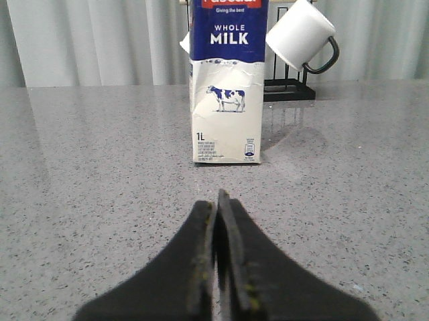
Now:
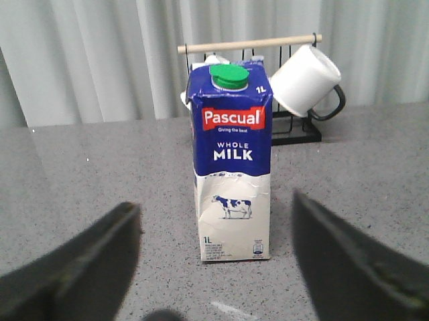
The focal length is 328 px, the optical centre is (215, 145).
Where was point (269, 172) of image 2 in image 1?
[263, 60]
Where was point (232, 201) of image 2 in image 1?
[226, 92]
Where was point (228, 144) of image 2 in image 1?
[225, 27]
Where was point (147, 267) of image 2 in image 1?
[139, 168]
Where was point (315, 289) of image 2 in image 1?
on the gripper
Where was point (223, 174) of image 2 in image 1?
[219, 62]
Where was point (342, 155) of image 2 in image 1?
[334, 107]
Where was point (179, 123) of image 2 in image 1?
[175, 88]
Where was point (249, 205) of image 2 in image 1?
[242, 96]
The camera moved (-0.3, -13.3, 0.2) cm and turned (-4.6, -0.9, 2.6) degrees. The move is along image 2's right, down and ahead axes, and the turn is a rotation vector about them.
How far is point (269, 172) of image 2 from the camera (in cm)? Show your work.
Same point in image 1: (263, 60)
Lens distortion: small
Without the rotation = (263, 60) rotated by (4.6, 0.9, -2.6) degrees = (265, 29)
Parallax in y = 29 - 172 = -143 px
Pixels from centre = 29 - 145 = -116 px
Depth = (focal length · move down - pixels from centre · move ahead) / parallax = (328 · (-13.3) - (-116) · 0.2) / (-143) = (-4362.4 - (-23.2)) / (-143) = -4339.2 / (-143) = 30.3 cm
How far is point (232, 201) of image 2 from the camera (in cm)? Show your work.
Same point in image 1: (226, 92)
Lens distortion: small
Without the rotation = (226, 92) rotated by (4.6, 0.9, -2.6) degrees = (228, 64)
Parallax in y = 64 - 201 = -137 px
Pixels from centre = 64 - 145 = -81 px
Depth = (focal length · move down - pixels from centre · move ahead) / parallax = (328 · (-13.3) - (-81) · 0.2) / (-137) = (-4362.4 - (-16.2)) / (-137) = -4346.2 / (-137) = 31.7 cm
